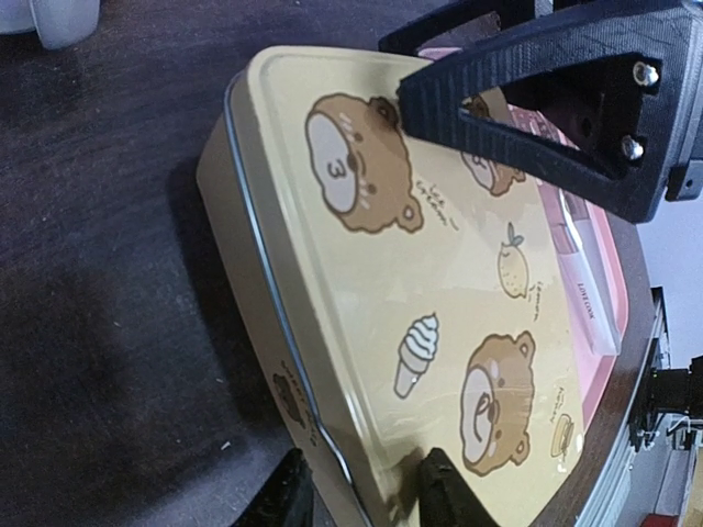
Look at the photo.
Estimate the straight-line distance from the gripper tips to the lid at (425, 258). Give it in centimetres. Digits only.
6.0
Estimate the straight-line distance from the gripper tips to the pink tray at (594, 368). Give it in centimetres. Digits only.
29.5
